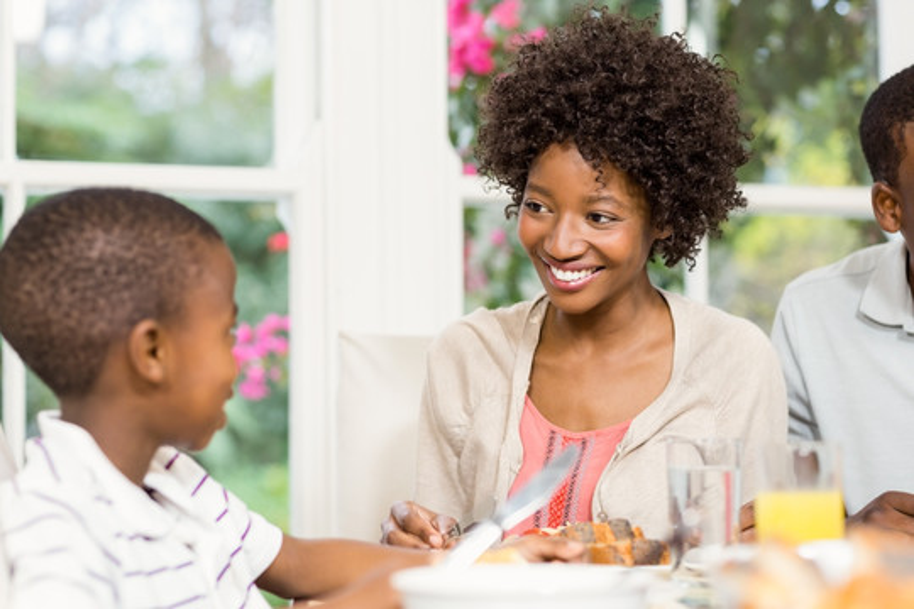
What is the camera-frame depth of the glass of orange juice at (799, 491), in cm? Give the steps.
Opposite edges: (795, 438), (795, 545)
True span parallel to the image plane ≈ 9.9 cm
Span in pixels = 545 − 438 = 107 px
Focal length ≈ 1340 px
Depth = focal length × true span ÷ span in pixels = 1340 × 9.9 ÷ 107 = 124.0 cm
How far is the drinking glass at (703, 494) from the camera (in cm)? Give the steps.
Opposite edges: (676, 437), (676, 567)
True span parallel to the image plane ≈ 12.7 cm
Span in pixels = 567 − 437 = 130 px
Depth = focal length × true span ÷ span in pixels = 1340 × 12.7 ÷ 130 = 130.9 cm
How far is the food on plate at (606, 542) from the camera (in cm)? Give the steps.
Opposite edges: (526, 533), (669, 561)
True span parallel to the image plane ≈ 15.4 cm
Span in pixels = √((669 − 526)² + (561 − 533)²) = 146 px
Depth = focal length × true span ÷ span in pixels = 1340 × 15.4 ÷ 146 = 141.3 cm
